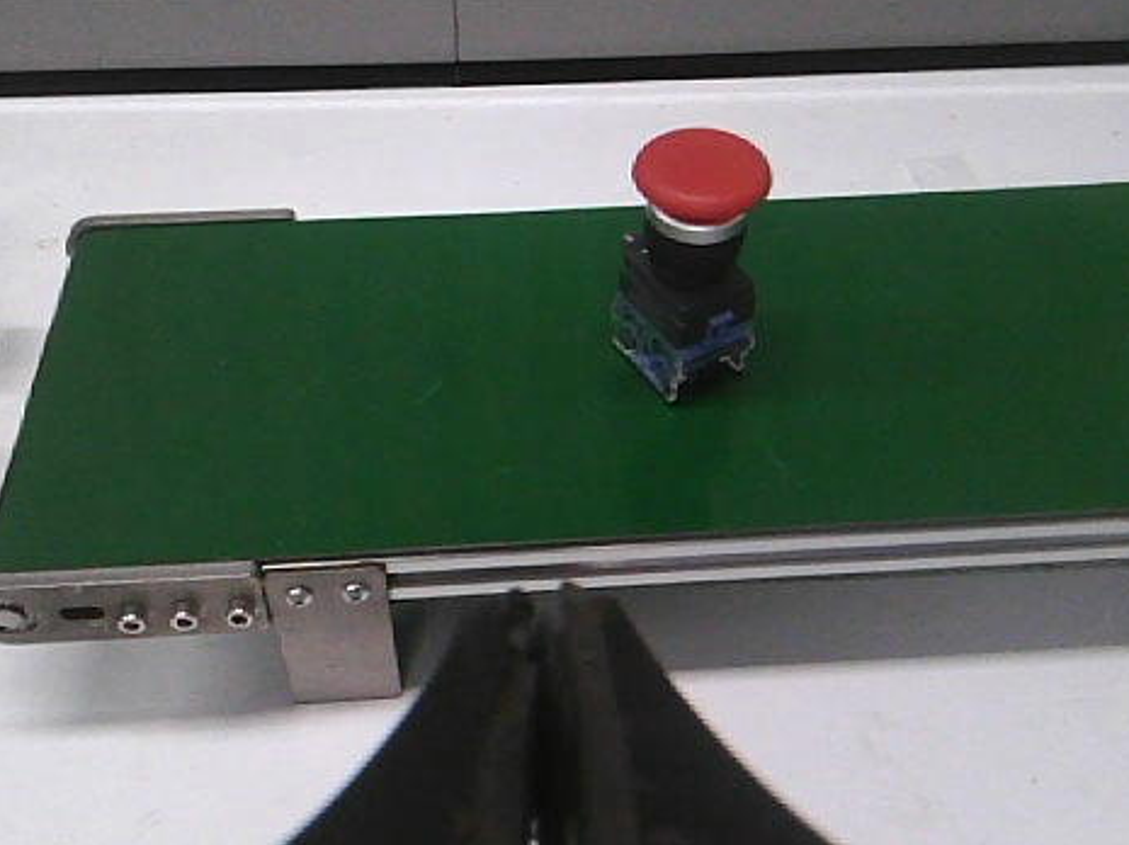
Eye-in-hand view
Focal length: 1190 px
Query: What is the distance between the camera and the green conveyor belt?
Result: Approx. 36.9 centimeters
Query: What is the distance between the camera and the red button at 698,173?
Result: Approx. 31.7 centimeters
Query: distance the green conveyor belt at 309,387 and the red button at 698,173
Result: Approx. 13.7 centimeters
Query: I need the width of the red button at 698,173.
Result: Approx. 3.6 centimeters
